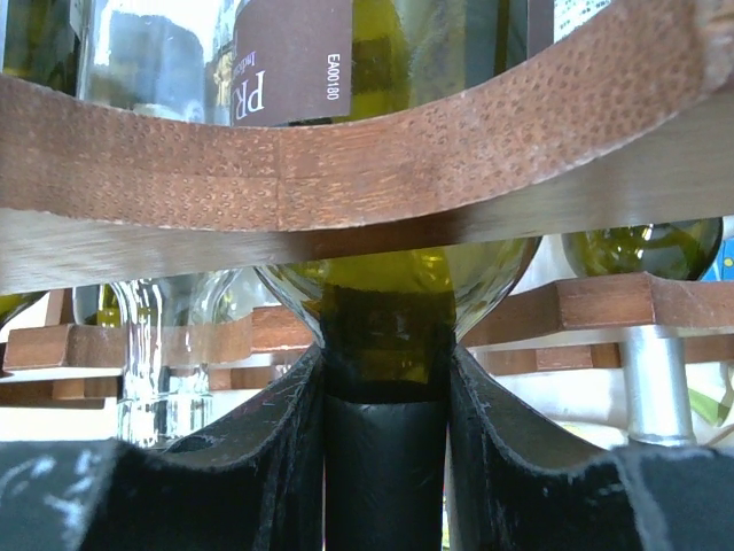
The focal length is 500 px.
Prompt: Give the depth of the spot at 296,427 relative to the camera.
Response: 0.082m.

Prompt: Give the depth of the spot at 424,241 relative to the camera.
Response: 0.073m.

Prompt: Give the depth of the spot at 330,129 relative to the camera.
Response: 0.069m.

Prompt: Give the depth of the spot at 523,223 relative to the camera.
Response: 0.067m.

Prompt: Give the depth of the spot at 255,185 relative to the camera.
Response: 0.068m.

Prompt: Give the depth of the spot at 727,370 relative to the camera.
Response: 0.242m.

